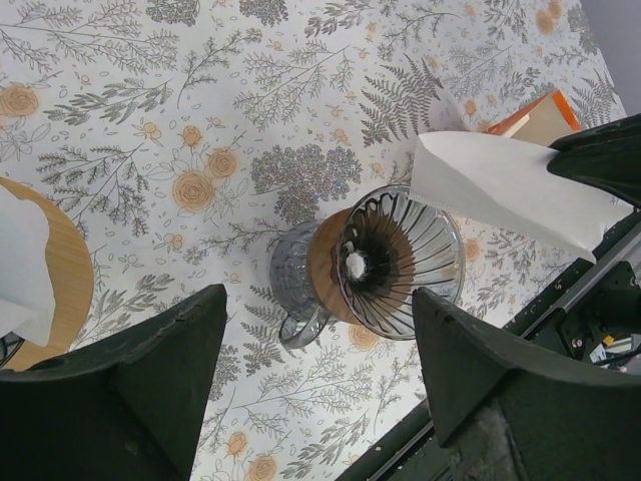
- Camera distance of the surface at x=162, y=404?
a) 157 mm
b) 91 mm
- b) 91 mm
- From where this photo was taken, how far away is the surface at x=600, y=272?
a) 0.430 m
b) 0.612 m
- b) 0.612 m
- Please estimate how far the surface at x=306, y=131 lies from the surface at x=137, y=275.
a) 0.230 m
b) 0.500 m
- a) 0.230 m
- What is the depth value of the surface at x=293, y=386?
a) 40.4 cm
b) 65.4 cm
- a) 40.4 cm
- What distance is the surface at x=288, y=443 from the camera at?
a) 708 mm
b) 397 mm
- b) 397 mm
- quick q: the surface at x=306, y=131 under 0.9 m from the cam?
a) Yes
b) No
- a) Yes
